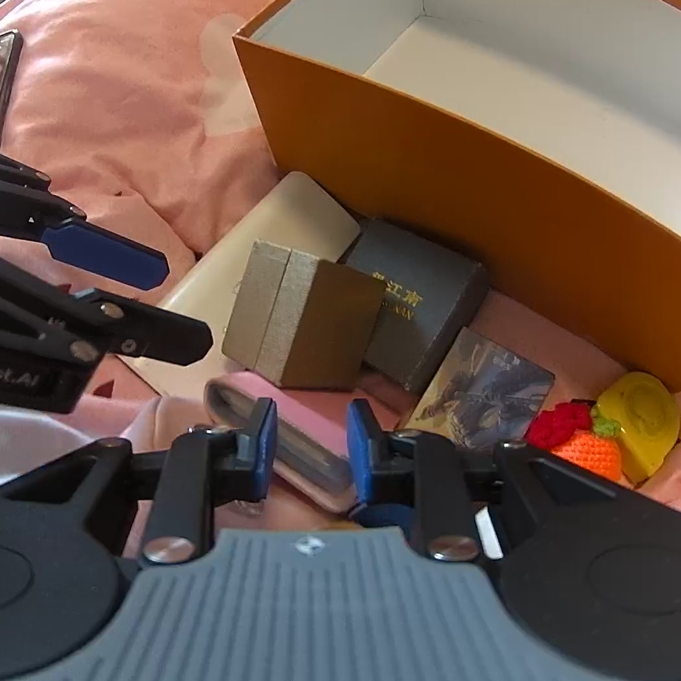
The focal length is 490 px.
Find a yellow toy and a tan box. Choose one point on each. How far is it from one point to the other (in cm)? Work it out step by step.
Yellow toy: at (640, 419), depth ≈ 20.9 cm
Tan box: at (302, 331), depth ≈ 21.1 cm
Gap in the image plane ≈ 18.5 cm
Depth gap = 21.1 - 20.9 = 0.2 cm
Distance = √(gap in the image plane² + depth gap²) = √(18.5² + 0.2²) = 18.5 cm
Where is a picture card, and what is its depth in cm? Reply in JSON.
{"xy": [488, 386], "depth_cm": 23.2}
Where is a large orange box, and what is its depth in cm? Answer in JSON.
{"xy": [514, 221], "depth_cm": 20.5}
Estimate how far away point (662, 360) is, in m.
0.209
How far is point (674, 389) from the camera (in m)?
0.220
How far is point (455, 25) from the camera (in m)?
0.362
